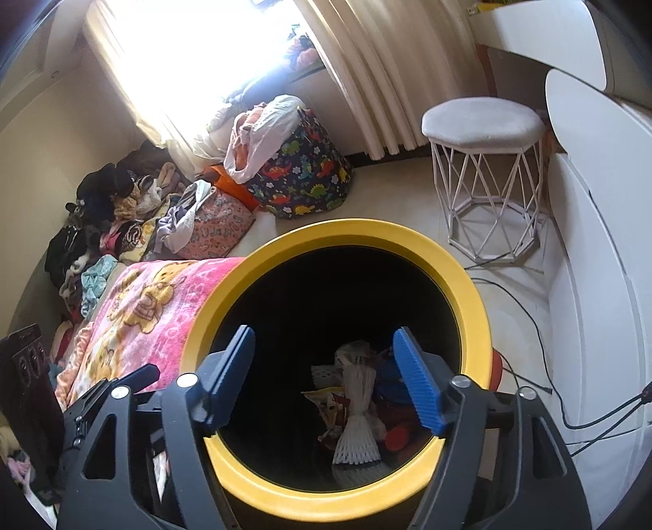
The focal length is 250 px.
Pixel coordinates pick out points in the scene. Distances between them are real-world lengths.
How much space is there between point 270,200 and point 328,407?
113.2cm

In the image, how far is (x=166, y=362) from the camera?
0.984 feet

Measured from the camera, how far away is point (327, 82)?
101.4 centimetres

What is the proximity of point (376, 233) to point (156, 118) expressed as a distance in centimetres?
199.3

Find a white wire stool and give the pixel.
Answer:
[485,171]

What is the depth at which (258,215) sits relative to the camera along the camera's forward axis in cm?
166.6

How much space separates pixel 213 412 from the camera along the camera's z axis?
0.067 m

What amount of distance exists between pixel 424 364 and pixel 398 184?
1218 millimetres

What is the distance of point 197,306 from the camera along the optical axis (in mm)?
357

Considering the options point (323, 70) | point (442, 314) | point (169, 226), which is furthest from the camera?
point (169, 226)

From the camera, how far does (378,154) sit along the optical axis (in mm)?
1140

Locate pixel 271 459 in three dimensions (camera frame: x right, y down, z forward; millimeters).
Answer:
(-53, 191, 192)

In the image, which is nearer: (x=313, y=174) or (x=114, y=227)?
(x=313, y=174)

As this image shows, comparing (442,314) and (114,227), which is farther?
(114,227)

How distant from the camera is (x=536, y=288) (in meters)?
0.560

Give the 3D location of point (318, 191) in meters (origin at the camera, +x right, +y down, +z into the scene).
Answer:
(-0.030, -0.372, 1.187)

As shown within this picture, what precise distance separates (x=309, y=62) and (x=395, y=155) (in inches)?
27.23

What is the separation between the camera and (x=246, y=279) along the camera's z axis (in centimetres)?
26.7

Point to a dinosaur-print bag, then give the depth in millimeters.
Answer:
[306,171], 1102 millimeters
